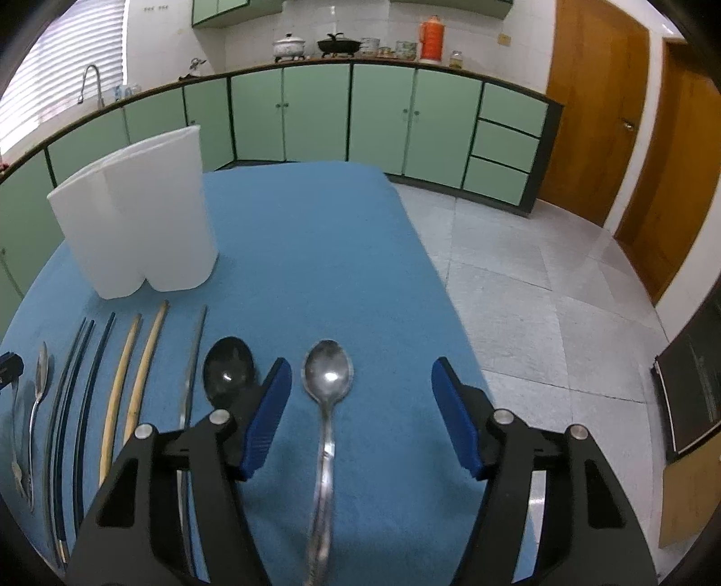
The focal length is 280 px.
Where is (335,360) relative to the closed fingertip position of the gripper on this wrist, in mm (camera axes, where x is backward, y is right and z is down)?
(-24, -17, 0)

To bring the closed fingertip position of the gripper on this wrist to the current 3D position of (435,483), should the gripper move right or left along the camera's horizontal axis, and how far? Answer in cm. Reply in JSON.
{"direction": "right", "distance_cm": 3.6}

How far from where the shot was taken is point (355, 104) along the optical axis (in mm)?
1336

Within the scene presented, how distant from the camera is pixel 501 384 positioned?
2.344 ft

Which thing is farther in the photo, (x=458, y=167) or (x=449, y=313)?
(x=458, y=167)

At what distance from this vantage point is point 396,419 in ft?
0.46

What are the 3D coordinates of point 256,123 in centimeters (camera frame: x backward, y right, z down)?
(-157.1, -74.5, -120.9)

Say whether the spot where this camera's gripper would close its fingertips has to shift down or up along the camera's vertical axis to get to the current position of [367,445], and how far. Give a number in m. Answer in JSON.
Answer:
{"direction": "down", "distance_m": 0.042}

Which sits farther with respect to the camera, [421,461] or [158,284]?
[158,284]

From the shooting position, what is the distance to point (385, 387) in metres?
0.16

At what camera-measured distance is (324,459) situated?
121 millimetres

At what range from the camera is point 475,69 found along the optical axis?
130.7 centimetres

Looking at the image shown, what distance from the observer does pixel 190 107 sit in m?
1.19

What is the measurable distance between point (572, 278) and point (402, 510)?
1445mm

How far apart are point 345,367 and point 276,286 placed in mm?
94

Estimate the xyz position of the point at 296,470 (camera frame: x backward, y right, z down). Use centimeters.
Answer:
(-11.7, -3.3, 8.9)

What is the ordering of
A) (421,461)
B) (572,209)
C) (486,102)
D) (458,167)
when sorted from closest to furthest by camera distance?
(421,461)
(486,102)
(458,167)
(572,209)

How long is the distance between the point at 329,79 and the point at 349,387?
5.682 feet

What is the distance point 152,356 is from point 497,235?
4.751ft

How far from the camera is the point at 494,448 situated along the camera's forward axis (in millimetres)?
62

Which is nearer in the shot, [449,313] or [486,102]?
[449,313]

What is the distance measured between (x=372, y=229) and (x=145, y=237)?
209 mm

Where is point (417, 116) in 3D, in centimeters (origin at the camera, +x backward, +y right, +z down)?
(-128.6, 30.8, -99.5)

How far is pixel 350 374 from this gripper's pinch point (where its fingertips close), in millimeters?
25

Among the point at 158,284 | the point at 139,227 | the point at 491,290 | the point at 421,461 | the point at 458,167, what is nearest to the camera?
the point at 421,461

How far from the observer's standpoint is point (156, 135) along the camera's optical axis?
1.04 m

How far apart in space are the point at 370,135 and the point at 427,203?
0.55m
